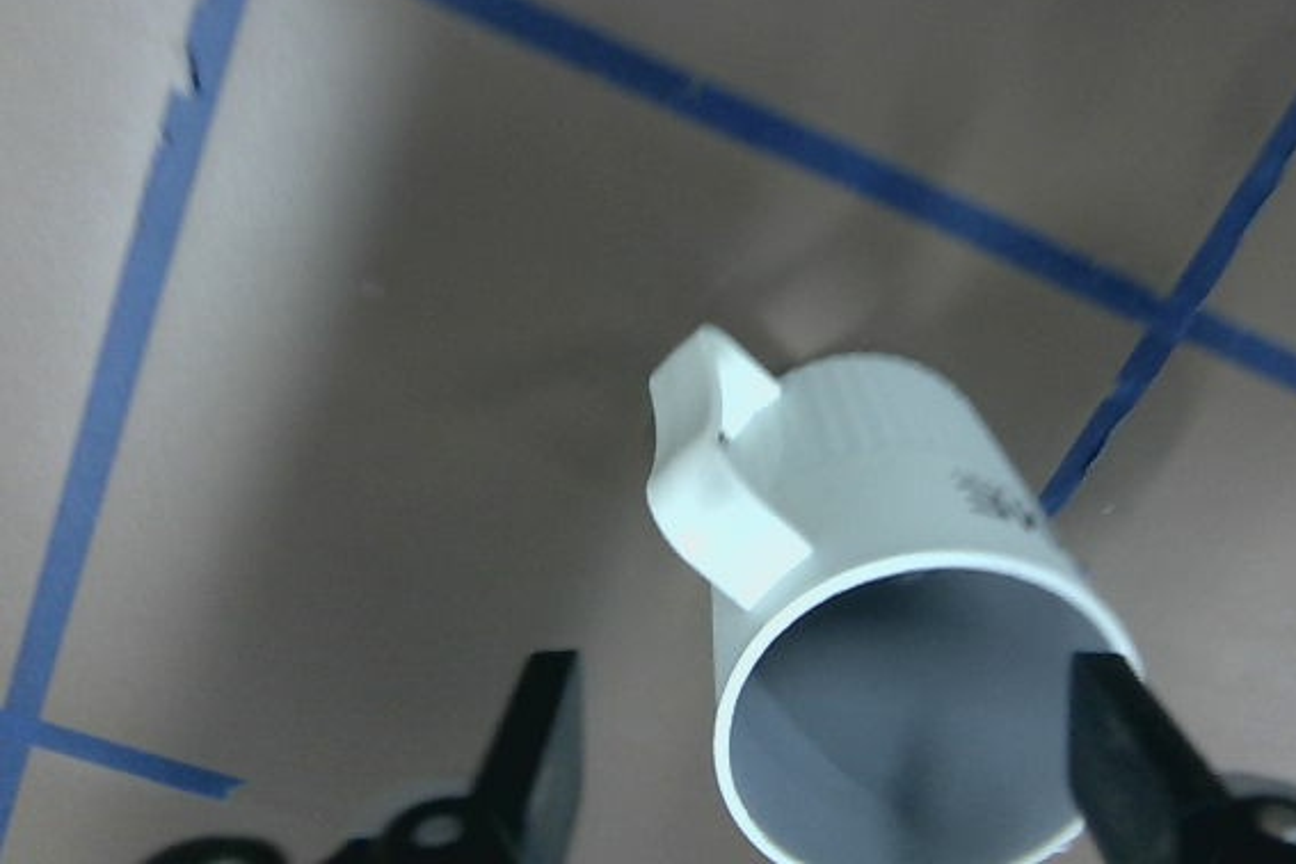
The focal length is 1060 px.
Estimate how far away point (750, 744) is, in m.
0.221
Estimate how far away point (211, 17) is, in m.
0.234
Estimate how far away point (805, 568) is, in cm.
19.2
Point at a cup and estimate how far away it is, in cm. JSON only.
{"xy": [835, 737], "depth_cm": 24.7}
